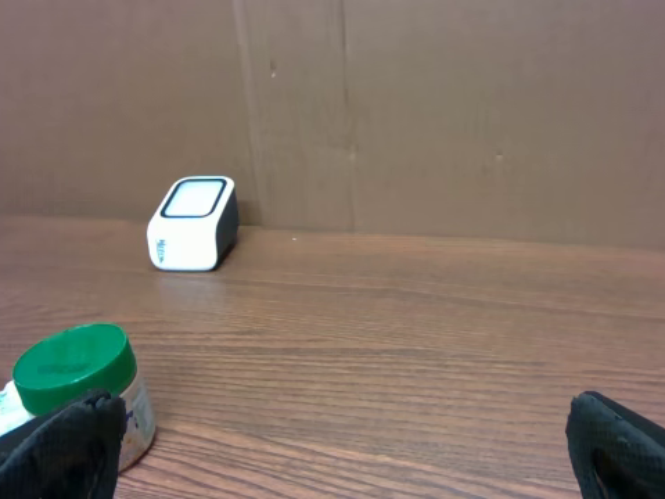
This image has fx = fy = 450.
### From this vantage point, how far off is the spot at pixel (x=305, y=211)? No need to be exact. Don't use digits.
sixty-seven centimetres

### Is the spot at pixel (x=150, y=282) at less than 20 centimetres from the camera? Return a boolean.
false

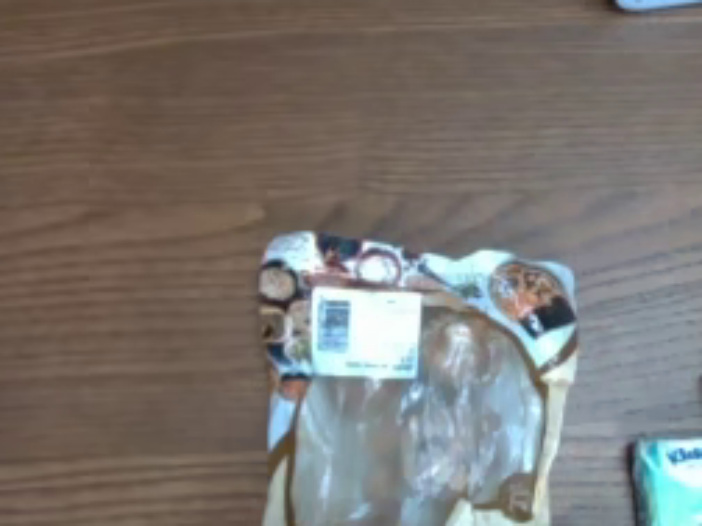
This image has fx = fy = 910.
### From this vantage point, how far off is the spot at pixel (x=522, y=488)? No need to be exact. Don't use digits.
forty-one centimetres

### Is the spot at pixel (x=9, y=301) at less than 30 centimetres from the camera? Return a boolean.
false

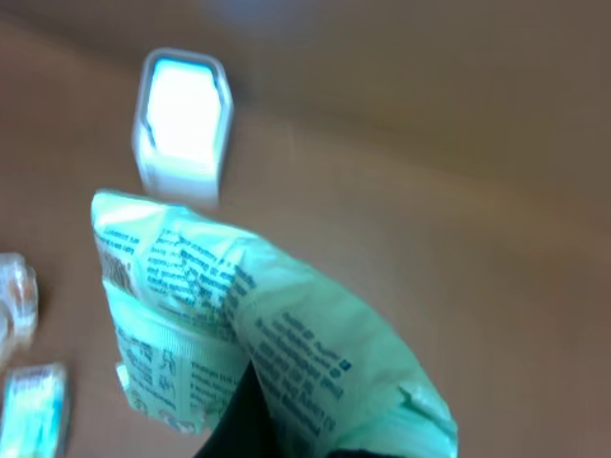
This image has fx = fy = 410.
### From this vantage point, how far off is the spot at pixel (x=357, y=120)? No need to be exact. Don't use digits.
fifty-two centimetres

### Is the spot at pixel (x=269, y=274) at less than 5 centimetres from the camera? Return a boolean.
false

